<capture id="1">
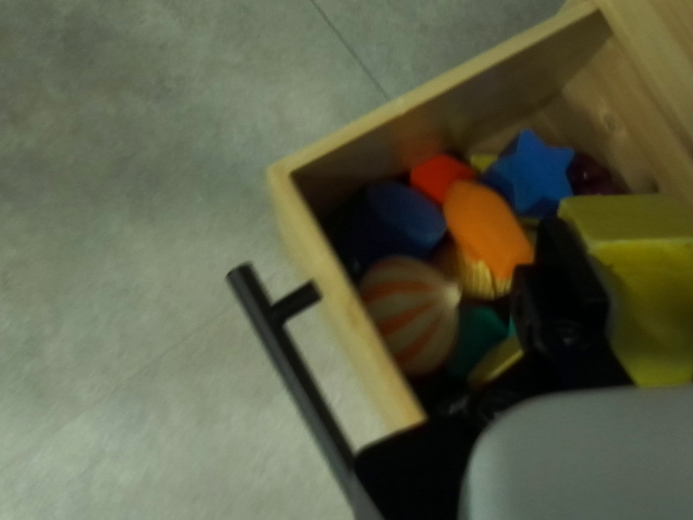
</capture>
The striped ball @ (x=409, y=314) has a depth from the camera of 27.0 centimeters.
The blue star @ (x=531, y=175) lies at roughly 30.7 centimeters from the camera.
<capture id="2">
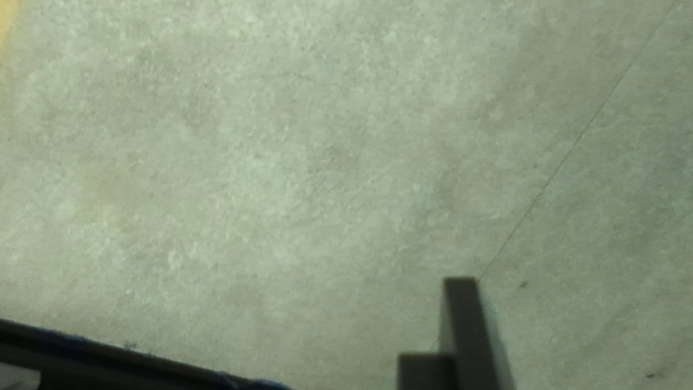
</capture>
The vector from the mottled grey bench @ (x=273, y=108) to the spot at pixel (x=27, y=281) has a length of 9.0 centimeters.
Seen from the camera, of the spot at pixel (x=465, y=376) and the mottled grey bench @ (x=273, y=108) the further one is the mottled grey bench @ (x=273, y=108).
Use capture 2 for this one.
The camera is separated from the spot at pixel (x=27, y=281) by 27.9 centimeters.
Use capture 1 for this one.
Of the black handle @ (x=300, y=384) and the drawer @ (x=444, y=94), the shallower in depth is the drawer.
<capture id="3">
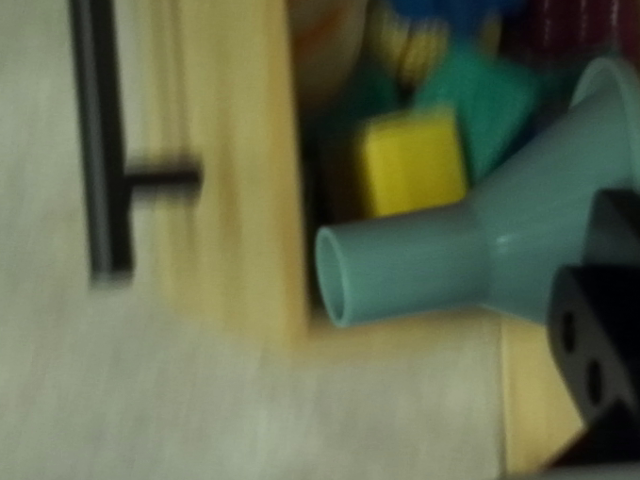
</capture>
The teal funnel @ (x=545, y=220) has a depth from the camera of 15.8 centimeters.
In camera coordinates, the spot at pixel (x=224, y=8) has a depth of 23.6 centimeters.
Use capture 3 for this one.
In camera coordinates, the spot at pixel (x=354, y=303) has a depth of 16.6 centimeters.
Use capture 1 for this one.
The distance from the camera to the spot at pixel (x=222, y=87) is 37.3 centimeters.
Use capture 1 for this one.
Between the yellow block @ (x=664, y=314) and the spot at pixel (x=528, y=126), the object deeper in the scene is the spot at pixel (x=528, y=126).
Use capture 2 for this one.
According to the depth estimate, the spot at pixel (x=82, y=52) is 24.9 centimeters from the camera.
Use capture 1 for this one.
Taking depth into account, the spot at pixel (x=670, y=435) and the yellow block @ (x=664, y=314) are 7.9 centimeters apart.
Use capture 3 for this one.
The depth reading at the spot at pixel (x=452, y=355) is 39.5 centimeters.
